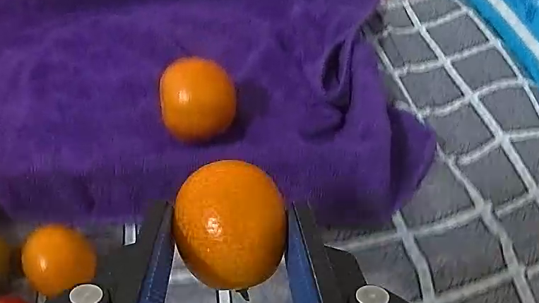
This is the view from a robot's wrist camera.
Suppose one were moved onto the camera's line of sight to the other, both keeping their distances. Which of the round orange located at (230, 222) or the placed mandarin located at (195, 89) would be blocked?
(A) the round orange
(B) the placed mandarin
B
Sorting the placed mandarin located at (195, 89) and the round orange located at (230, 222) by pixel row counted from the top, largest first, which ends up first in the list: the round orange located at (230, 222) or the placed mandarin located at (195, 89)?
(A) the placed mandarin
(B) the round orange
B
